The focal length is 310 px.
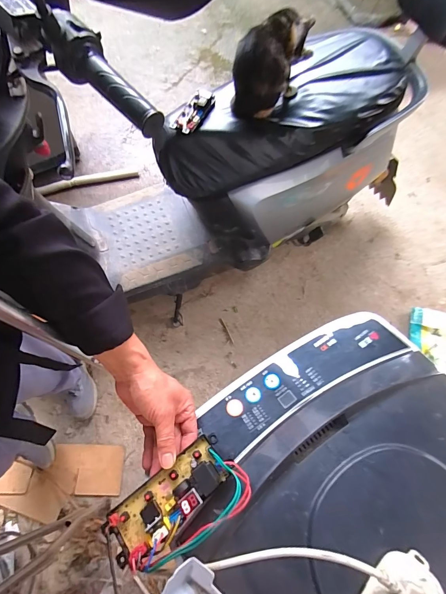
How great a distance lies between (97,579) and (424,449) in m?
1.003

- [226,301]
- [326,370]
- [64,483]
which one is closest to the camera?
[326,370]

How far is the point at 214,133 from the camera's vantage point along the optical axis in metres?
0.762

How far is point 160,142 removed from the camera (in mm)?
770

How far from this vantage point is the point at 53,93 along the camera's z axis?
0.344 m

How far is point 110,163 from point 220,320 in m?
1.047

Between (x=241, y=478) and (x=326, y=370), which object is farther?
(x=326, y=370)

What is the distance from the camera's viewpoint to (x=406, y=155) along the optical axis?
1.718 metres

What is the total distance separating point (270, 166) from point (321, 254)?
71.3 centimetres

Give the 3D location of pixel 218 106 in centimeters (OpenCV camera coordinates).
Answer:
(-1.3, -49.2, 78.5)

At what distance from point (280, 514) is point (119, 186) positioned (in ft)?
5.124

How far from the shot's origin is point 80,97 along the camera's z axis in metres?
1.745

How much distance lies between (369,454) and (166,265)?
2.682 ft

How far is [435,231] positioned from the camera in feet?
4.941

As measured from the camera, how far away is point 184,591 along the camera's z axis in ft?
1.084

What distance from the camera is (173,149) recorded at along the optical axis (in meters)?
0.763

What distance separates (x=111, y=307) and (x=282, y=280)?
3.524 ft

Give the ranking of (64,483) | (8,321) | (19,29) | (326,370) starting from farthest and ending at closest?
(64,483), (326,370), (19,29), (8,321)

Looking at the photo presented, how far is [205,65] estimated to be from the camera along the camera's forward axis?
2.035 meters

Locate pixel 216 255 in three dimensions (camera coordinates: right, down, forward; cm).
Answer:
(-2.2, -14.5, 107.2)

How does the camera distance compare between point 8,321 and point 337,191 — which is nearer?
point 8,321

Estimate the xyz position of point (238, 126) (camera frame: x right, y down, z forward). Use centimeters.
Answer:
(3.8, -43.1, 76.9)

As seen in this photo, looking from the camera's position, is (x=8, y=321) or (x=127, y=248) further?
(x=127, y=248)
